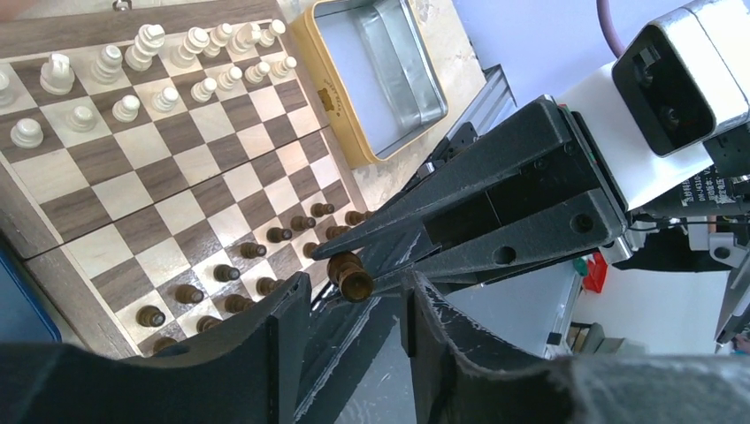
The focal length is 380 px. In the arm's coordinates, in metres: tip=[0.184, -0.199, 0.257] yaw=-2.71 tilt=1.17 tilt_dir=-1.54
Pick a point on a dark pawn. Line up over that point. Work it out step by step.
Dark pawn: pixel (225, 273)
Where the gripper would land: (348, 279)
Error right in the image ≈ 0.029 m, after correcting for the viewing angle (in raw pixels, the point is left of the landing spot)
Error up in the image ≈ 0.008 m
Image right, in the arm's axes = (cos(yaw), sin(yaw)) = (cos(-2.71), sin(-2.71)) = (-0.908, -0.418)
Image up, in the arm's axes = (-sin(yaw), cos(yaw)) = (0.418, -0.908)
Move = error right · image right + error up · image up = 0.029 · (-0.908, -0.418) + 0.008 · (0.418, -0.908) = (-0.023, -0.019) m
New position = tip + move = (0.184, -0.199) + (-0.023, -0.019) = (0.161, -0.218) m
Length of the move = √((-0.023)² + (-0.019)²) = 0.030 m
Lined up already (within 0.02 m)? 0.030 ≥ 0.02, so no
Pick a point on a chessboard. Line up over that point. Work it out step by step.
Chessboard: pixel (144, 196)
Where the gripper would land: (348, 279)
Error right in the image ≈ -0.035 m
Error up in the image ≈ 0.066 m
Image right, in the arm's axes = (cos(yaw), sin(yaw)) = (cos(-2.71), sin(-2.71)) = (-0.908, -0.418)
Image up, in the arm's axes = (-sin(yaw), cos(yaw)) = (0.418, -0.908)
Move = error right · image right + error up · image up = -0.035 · (-0.908, -0.418) + 0.066 · (0.418, -0.908) = (0.059, -0.045) m
New position = tip + move = (0.184, -0.199) + (0.059, -0.045) = (0.243, -0.244) m
Length of the move = √(0.059² + (-0.045)²) = 0.074 m
Lined up already (within 0.02 m)? 0.074 ≥ 0.02, so no
